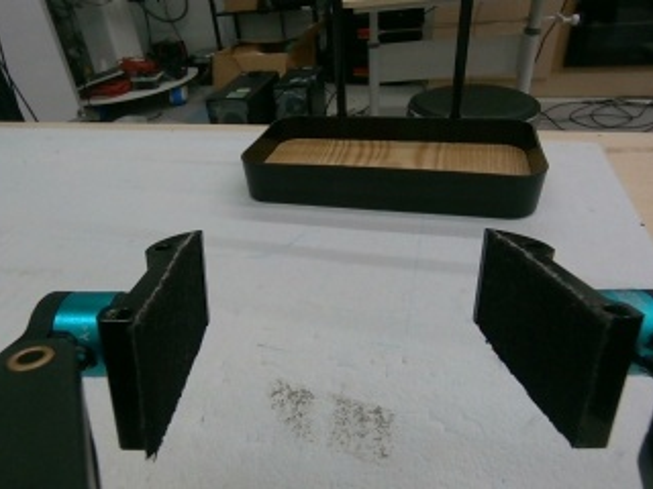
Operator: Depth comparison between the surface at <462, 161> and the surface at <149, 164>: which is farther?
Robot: the surface at <149, 164>
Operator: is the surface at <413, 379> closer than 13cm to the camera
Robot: no
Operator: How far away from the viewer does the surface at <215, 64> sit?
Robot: 264.7cm
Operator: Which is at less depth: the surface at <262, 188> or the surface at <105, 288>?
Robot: the surface at <105, 288>
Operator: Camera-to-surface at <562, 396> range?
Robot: 8.0cm
